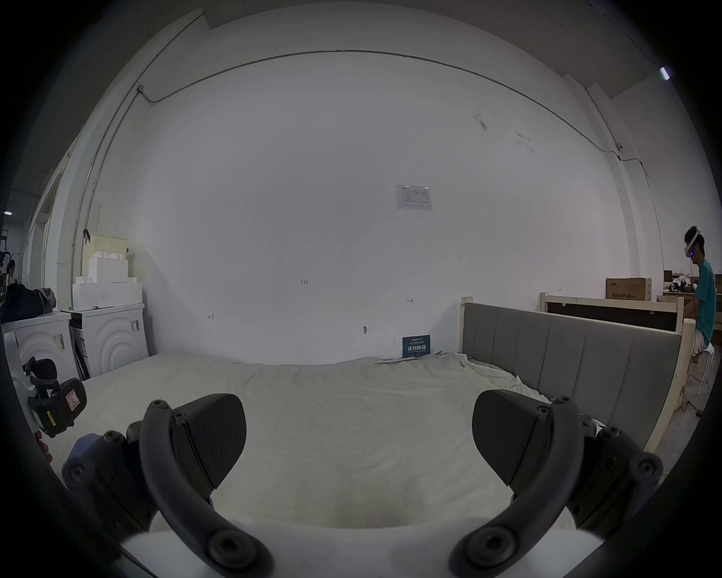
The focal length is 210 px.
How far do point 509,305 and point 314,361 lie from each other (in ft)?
4.560

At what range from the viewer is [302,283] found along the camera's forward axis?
1197mm

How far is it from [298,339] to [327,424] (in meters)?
0.684

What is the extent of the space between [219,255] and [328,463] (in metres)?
1.274

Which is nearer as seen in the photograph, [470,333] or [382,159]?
[470,333]

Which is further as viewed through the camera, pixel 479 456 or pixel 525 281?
pixel 525 281

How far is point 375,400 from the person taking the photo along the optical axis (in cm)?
71.5

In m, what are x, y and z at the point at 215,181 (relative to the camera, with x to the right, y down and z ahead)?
(-1.006, -0.744, 1.129)

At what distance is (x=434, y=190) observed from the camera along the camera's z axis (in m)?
1.251

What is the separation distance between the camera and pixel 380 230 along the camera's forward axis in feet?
4.034

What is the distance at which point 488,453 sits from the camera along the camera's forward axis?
63 millimetres

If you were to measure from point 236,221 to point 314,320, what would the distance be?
792 mm

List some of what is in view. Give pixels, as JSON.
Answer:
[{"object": "person", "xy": [702, 289]}]

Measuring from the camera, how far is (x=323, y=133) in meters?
1.181

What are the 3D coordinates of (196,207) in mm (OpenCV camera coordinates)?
(-1140, -567, 1123)

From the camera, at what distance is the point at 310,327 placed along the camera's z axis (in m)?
1.202

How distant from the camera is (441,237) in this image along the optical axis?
1261mm

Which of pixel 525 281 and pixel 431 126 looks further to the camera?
pixel 525 281
